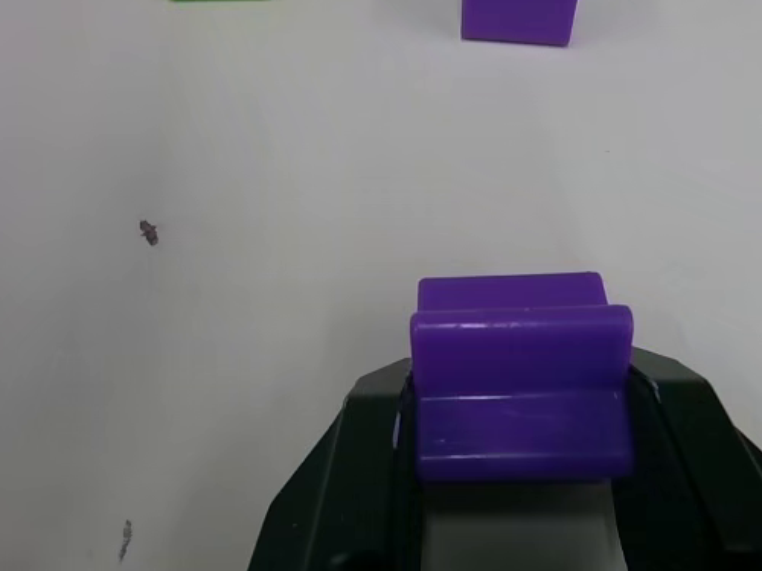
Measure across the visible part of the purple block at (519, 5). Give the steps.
Actual size ≈ 2.9 cm
Endpoints: (462, 5), (575, 5)
Size in pixels = 575 - 462 = 113 px
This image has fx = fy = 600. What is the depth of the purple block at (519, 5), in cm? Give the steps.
Depth = focal length × actual size / size in pixels = 600 × 2.9 / 113 = 15.4 cm
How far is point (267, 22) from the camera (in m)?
0.169
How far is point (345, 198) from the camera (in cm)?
12.9
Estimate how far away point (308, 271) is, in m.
0.119
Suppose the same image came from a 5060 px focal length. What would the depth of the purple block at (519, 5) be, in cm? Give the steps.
Depth = focal length × actual size / size in pixels = 5060 × 2.9 / 113 = 129.9 cm
